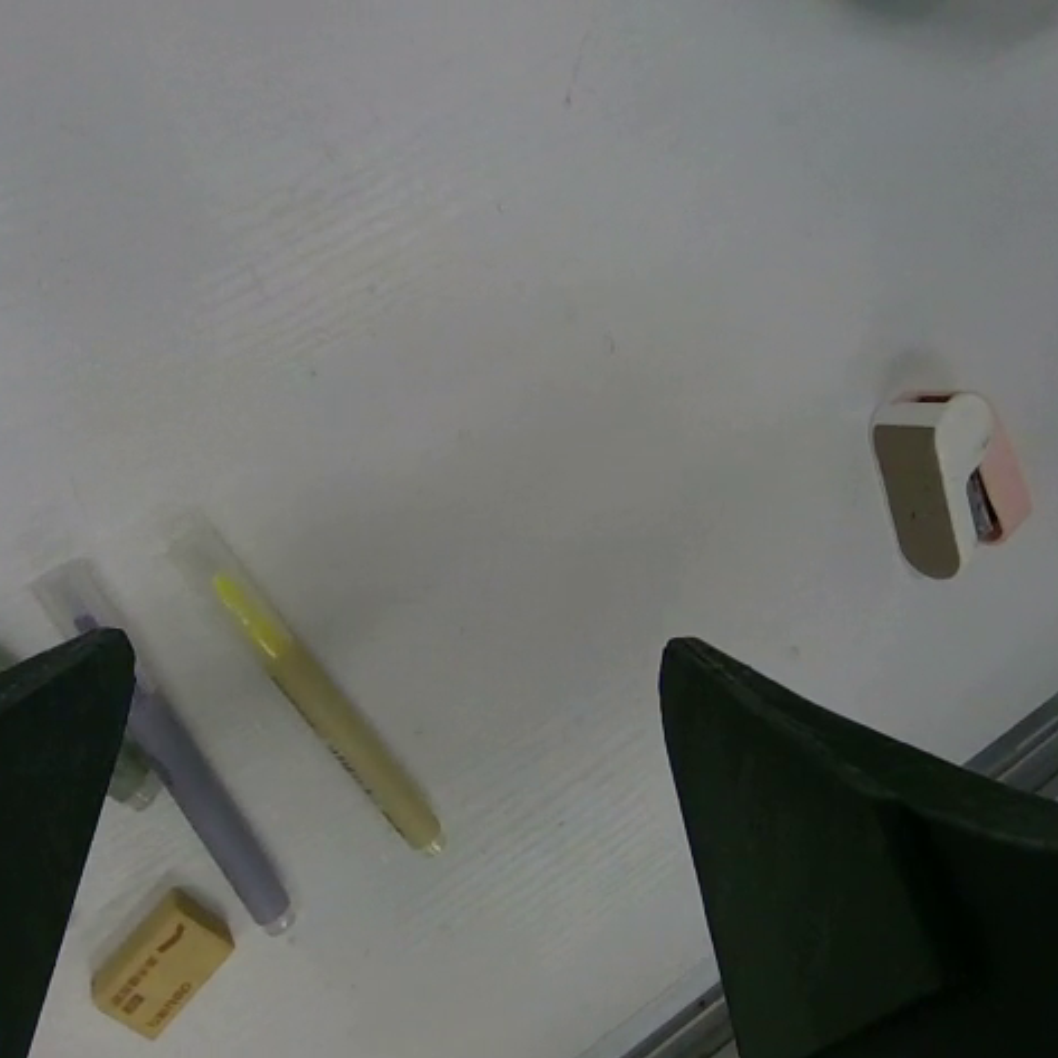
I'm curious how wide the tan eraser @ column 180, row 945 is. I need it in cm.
Roughly 2.3 cm
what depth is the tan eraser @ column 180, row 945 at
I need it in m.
Roughly 0.231 m
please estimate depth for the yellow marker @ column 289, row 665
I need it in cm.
Roughly 23.4 cm
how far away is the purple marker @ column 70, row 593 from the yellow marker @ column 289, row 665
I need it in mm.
Roughly 58 mm
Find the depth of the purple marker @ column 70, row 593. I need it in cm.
Roughly 21.5 cm
